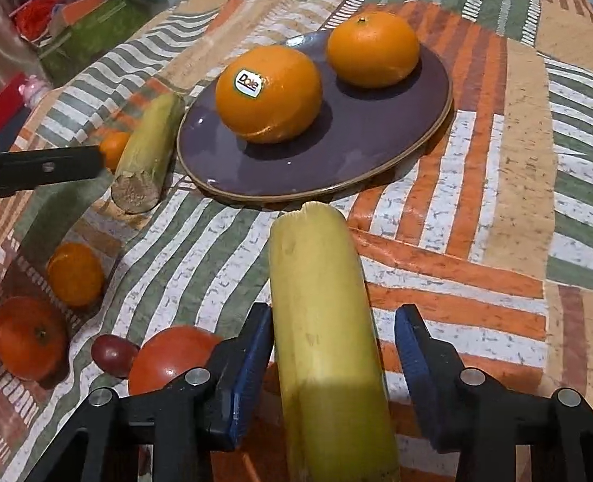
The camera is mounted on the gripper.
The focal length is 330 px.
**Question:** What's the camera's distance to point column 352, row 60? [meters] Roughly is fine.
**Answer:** It's roughly 0.19m from the lens.

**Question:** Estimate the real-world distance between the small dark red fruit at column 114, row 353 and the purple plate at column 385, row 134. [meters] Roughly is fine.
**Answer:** Straight line: 0.18m.

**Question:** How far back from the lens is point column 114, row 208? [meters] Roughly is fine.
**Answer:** 0.22m.

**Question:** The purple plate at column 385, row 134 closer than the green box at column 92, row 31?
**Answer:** yep

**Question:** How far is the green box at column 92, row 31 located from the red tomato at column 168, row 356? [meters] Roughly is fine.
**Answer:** approx 1.56m

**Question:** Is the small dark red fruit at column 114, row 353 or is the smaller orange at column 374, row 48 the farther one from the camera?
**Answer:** The smaller orange sits farther back.

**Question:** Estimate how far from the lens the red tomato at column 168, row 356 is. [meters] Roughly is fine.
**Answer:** Around 0.10m.

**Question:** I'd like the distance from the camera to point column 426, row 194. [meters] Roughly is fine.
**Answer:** I'd estimate 0.15m.

